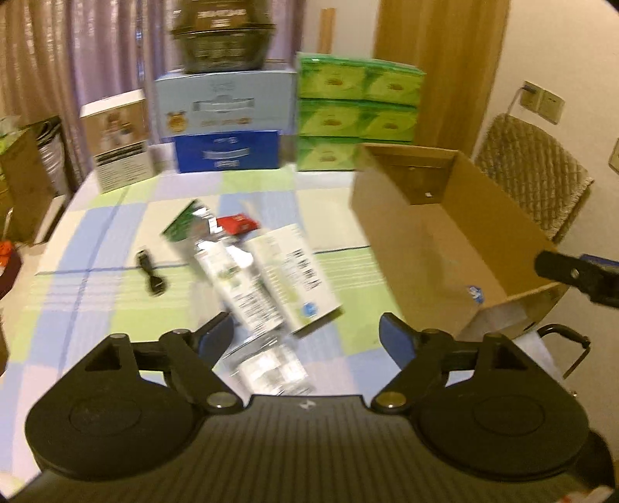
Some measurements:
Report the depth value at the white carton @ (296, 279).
343 mm.
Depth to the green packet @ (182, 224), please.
411 mm.
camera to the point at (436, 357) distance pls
80 mm.
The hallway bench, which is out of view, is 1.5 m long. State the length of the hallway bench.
1.5 m
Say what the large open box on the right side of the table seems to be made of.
It seems to be made of brown cardboard.
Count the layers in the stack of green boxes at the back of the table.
There are three layers of green boxes.
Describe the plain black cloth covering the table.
The cloth on the table isn't plain black; it has a pale check pattern in blue, green and white.
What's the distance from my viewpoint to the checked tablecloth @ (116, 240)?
421 mm.
